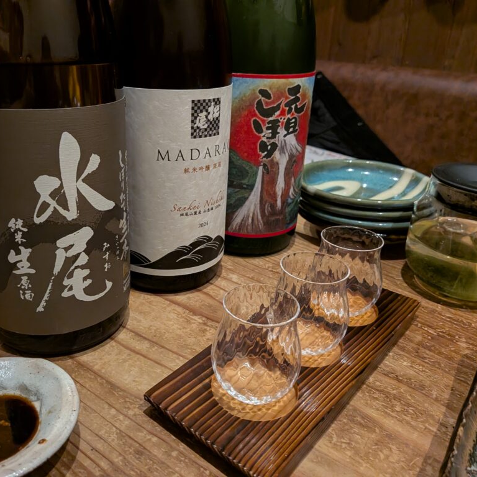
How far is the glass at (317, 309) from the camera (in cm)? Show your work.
Edge pixels: (311, 251), (311, 355)
Real size ≈ 6.8 cm
Size in pixels = 355 − 251 = 104 px
Focal length ≈ 440 px
Depth = focal length × real size ÷ size in pixels = 440 × 6.8 ÷ 104 = 28.8 cm
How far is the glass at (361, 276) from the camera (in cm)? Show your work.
Edge pixels: (353, 226), (349, 326)
Real size ≈ 7.5 cm
Size in pixels = √((353 − 349)² + (326 − 226)²) = 100 px
Depth = focal length × real size ÷ size in pixels = 440 × 7.5 ÷ 100 = 33.0 cm
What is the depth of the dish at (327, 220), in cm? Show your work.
Edge pixels: (300, 216), (407, 232)
Real size ≈ 12.5 cm
Size in pixels = √((407 − 300)² + (232 − 216)²) = 108 px
Depth = focal length × real size ÷ size in pixels = 440 × 12.5 ÷ 108 = 50.9 cm
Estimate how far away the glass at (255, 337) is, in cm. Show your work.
Edge pixels: (255, 283), (255, 405)
Real size ≈ 6.9 cm
Size in pixels = 405 − 283 = 122 px
Depth = focal length × real size ÷ size in pixels = 440 × 6.9 ÷ 122 = 24.9 cm
